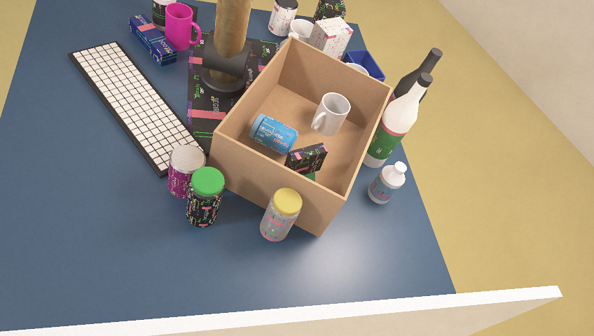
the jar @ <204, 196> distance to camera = 78.6 cm
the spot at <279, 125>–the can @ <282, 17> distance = 44.6 cm
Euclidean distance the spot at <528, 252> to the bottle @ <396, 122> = 147.7 cm
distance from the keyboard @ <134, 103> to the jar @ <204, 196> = 37.7 cm
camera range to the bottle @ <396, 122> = 98.4 cm
